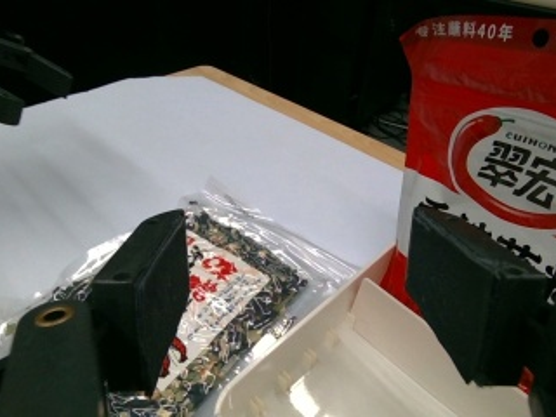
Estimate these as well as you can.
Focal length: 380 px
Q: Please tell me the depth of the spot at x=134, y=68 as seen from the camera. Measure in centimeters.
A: The camera is 122.4 centimeters from the spot at x=134, y=68.
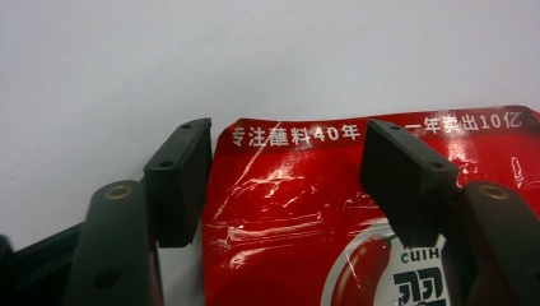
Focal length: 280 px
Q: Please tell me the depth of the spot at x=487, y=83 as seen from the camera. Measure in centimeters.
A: The camera is 13.6 centimeters from the spot at x=487, y=83.
